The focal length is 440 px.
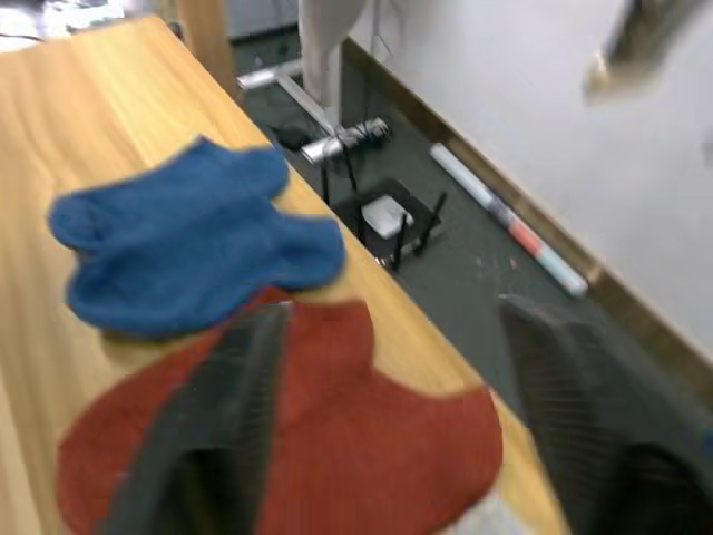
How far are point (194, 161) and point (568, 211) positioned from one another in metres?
0.905

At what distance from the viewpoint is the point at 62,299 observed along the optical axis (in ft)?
0.897

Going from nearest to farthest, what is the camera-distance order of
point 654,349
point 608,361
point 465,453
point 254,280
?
point 608,361 → point 465,453 → point 254,280 → point 654,349

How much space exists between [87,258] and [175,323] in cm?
7.7

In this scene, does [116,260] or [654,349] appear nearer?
[116,260]

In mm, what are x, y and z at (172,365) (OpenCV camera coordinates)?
(-108, 57, 246)

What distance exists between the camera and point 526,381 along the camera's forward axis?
0.089 m

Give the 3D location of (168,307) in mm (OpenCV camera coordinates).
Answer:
(-118, 25, 265)

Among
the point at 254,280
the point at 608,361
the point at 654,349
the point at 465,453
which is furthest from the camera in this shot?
the point at 654,349

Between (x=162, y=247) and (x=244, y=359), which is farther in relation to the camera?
(x=162, y=247)

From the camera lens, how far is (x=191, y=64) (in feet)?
1.440

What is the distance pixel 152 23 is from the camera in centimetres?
48.0

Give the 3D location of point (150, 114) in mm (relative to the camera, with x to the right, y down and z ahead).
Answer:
(-192, -139, 390)

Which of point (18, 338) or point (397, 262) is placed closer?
point (18, 338)

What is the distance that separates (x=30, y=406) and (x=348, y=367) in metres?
0.176

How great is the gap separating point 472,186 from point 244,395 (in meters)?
1.198

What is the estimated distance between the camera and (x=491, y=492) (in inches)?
8.80

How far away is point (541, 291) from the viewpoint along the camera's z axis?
1.042m

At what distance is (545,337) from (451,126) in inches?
49.05

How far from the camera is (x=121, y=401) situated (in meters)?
0.231

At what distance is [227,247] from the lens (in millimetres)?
298

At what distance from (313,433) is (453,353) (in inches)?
3.83

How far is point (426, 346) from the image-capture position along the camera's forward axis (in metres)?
0.270
